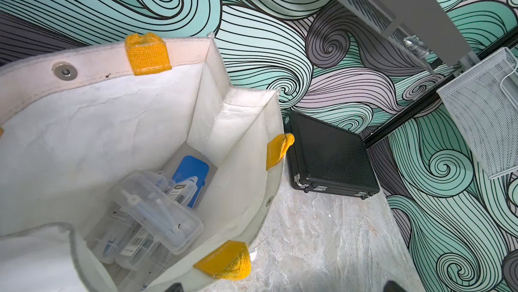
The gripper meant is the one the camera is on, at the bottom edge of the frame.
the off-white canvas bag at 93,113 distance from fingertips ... 25.1 cm
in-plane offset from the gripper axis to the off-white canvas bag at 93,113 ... left 19.6 cm / up 4.6 cm
